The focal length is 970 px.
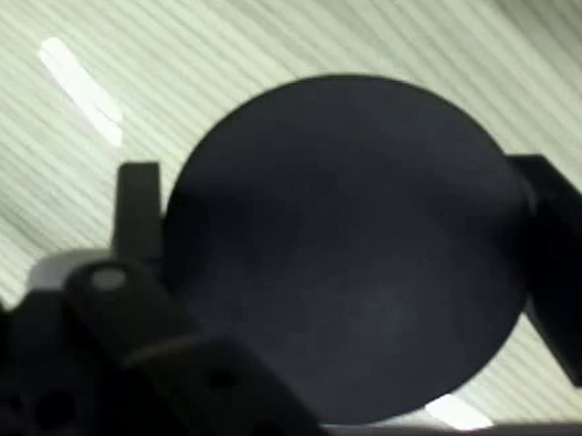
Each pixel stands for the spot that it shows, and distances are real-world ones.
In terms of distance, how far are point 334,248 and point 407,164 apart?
0.02m

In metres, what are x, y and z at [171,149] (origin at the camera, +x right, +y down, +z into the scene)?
(-0.041, -0.024, 0.330)

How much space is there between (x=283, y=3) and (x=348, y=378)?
191mm

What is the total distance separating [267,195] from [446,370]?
0.04m

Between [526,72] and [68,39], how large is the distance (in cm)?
15.5

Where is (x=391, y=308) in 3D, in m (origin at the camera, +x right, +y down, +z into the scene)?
(0.015, 0.013, 0.153)

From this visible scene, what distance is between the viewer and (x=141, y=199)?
14.8 cm

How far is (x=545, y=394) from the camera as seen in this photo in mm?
375

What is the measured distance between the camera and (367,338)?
15.3 centimetres

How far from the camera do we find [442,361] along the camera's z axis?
155mm

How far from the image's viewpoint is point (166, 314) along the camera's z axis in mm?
111

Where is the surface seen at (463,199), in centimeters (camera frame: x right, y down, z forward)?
(2.6, -0.3, 15.4)

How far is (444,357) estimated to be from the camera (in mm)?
155

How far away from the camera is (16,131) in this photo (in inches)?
12.66

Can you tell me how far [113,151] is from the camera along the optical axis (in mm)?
328

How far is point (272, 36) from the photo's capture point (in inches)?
12.67

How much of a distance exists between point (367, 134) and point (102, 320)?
0.06 meters
